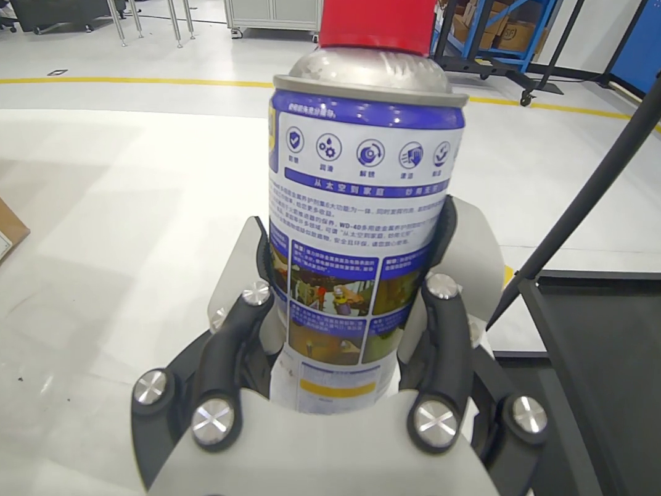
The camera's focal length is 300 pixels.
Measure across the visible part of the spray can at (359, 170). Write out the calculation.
Physical size ~ 5.2 cm
Opposite edges: (269, 170), (451, 170)
Size in pixels = 451 - 269 = 182 px
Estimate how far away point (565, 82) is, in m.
2.493
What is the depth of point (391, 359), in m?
0.114
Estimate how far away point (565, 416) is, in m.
0.529
